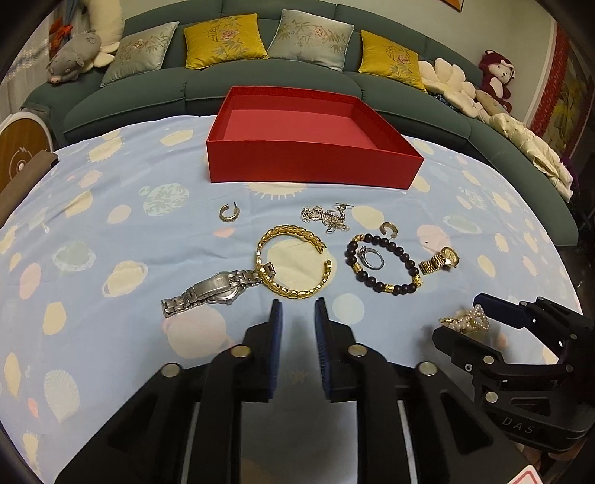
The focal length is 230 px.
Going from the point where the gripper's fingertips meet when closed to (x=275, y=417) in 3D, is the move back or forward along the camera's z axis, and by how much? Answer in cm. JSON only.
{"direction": "back", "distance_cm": 2.3}

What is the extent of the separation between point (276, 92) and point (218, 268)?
1.146ft

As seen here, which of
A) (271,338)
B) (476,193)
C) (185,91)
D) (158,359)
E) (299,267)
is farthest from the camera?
(185,91)

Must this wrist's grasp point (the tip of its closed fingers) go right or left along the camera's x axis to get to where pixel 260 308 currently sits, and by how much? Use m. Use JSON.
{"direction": "left", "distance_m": 0.026}

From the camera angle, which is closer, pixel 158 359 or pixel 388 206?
pixel 158 359

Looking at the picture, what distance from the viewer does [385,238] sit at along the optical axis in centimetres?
20.1

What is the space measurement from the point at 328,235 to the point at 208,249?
10.1 cm

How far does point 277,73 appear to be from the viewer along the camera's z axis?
28.24 inches

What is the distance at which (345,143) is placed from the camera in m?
0.321

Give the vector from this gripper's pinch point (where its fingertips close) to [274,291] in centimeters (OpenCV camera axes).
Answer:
(-1.7, -0.6, 2.9)

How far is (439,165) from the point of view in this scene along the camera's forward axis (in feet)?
1.138

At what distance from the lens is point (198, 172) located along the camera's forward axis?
0.233 meters

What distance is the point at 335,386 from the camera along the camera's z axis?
2.58 inches

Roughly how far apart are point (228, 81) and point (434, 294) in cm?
92.2

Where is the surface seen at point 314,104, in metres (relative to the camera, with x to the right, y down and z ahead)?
(0.030, -0.276, 0.373)

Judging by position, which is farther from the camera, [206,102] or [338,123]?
[206,102]

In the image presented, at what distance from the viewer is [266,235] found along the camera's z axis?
0.187m

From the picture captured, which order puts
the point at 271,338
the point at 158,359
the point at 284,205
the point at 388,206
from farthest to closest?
the point at 388,206
the point at 284,205
the point at 158,359
the point at 271,338

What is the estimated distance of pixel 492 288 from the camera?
7.45 inches

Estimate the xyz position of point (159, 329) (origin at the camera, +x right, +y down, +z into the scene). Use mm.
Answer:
(-93, 53, 127)

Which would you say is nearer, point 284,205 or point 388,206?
point 284,205

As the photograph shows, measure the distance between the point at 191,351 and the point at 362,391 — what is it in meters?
0.109

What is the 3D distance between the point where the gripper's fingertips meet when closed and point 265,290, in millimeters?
38

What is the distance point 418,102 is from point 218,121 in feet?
3.404

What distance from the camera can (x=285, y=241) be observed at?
0.189 metres

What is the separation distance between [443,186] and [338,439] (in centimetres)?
35.5

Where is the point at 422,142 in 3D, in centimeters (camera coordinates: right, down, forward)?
(26.2, -22.8, 40.1)
